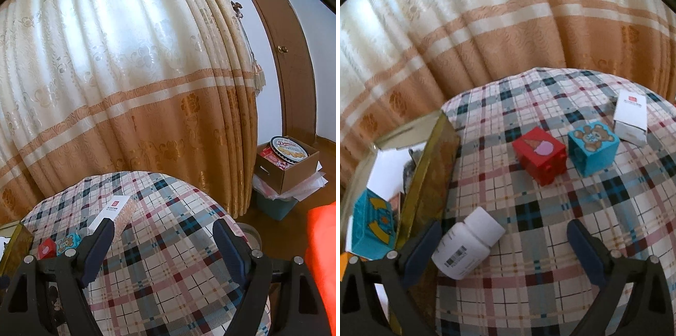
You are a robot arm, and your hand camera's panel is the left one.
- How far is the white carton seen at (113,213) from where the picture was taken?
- About 21.5 cm from the camera.
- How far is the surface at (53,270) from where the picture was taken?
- About 4.9 cm from the camera.
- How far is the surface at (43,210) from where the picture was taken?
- About 31.6 cm from the camera.
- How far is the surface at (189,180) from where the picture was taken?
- About 66.9 cm from the camera.
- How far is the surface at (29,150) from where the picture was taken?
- About 35.2 cm from the camera.
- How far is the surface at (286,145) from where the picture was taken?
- About 72.1 cm from the camera.
